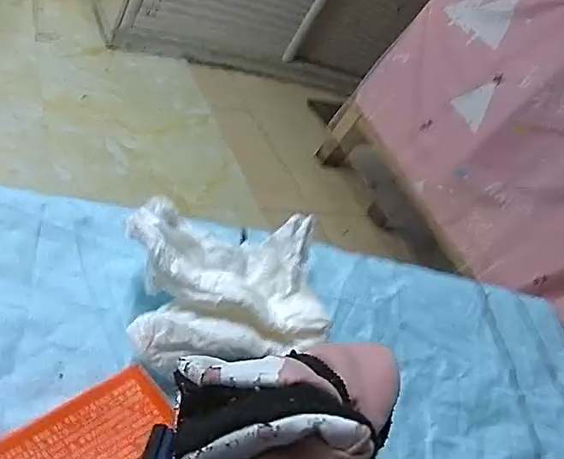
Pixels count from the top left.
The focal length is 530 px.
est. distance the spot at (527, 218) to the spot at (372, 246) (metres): 0.6
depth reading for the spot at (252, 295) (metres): 0.2
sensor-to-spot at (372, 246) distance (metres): 1.7
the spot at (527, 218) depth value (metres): 1.3
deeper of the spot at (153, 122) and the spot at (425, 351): spot at (153, 122)
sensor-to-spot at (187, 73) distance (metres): 1.9
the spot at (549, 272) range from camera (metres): 1.2
